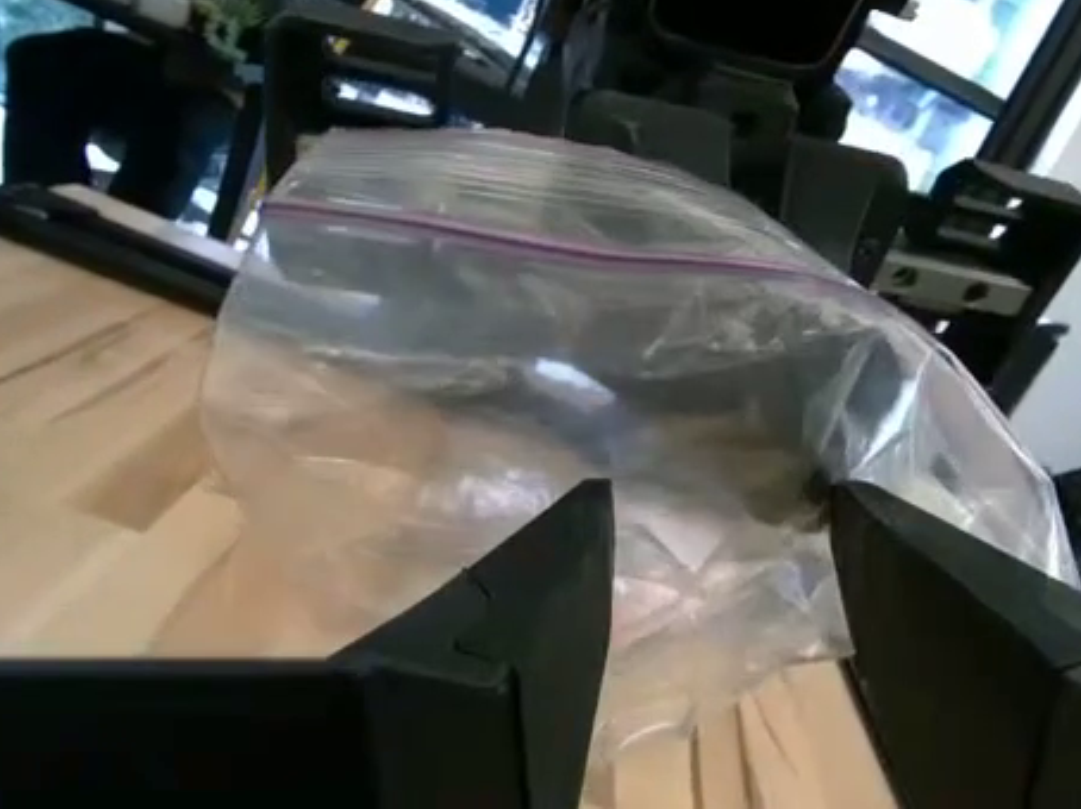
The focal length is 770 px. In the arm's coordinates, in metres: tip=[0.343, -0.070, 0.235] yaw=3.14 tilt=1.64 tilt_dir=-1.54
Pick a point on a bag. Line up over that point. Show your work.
Bag: at (527, 320)
Spot straight below the gripper: (708, 522)
Offset right in the picture ≈ -0.035 m
Offset up in the picture ≈ 0.010 m
Picture right, in the arm's axes = (cos(yaw), sin(yaw)) = (cos(3.14), sin(3.14)) = (-1.000, 0.002)
Picture up, in the arm's axes = (-sin(yaw), cos(yaw)) = (-0.002, -1.000)
Move = offset right · picture right + offset up · picture up = -0.035 · (-1.000, 0.002) + 0.010 · (-0.002, -1.000) = (0.035, -0.010) m
Goal = tip + move = (0.343, -0.070) + (0.035, -0.010) = (0.378, -0.080) m
Length of the move = √(0.035² + (-0.010)²) = 0.036 m
Lined up already (within 0.02 m)? 0.036 ≥ 0.02, so no
